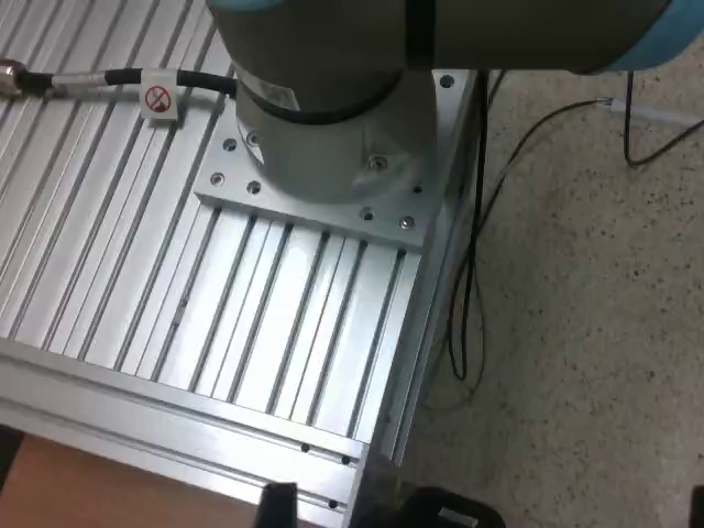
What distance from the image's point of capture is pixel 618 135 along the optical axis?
1372 mm

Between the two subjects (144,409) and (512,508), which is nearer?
(144,409)

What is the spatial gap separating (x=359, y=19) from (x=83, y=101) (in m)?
0.364

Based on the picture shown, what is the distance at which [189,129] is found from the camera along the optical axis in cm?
56.7

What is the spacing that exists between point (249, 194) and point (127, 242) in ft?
0.366

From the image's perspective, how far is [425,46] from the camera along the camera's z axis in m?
0.328

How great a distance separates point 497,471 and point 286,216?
84.6 cm

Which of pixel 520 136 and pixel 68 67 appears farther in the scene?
pixel 520 136

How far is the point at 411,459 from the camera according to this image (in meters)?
1.214

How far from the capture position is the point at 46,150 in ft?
1.911

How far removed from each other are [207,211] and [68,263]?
0.119m

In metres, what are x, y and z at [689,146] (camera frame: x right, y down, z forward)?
(0.669, -0.237, 1.345)

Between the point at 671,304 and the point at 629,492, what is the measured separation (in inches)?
13.73

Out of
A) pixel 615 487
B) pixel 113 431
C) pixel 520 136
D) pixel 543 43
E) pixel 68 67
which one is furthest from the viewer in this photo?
pixel 520 136

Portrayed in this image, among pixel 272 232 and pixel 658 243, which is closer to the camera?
pixel 272 232

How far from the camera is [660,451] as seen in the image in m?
1.177

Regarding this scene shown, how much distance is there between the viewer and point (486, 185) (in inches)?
54.02

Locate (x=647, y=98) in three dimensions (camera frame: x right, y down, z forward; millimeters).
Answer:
(608, -344, 1393)

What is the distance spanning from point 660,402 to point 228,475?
38.12 inches

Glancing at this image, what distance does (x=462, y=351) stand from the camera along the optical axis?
126.5 centimetres

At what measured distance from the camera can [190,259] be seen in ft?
1.741

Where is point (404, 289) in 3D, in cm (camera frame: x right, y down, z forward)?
(4.0, 1.8, 50.3)

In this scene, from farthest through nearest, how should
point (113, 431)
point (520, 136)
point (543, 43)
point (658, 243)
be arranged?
point (520, 136)
point (658, 243)
point (113, 431)
point (543, 43)
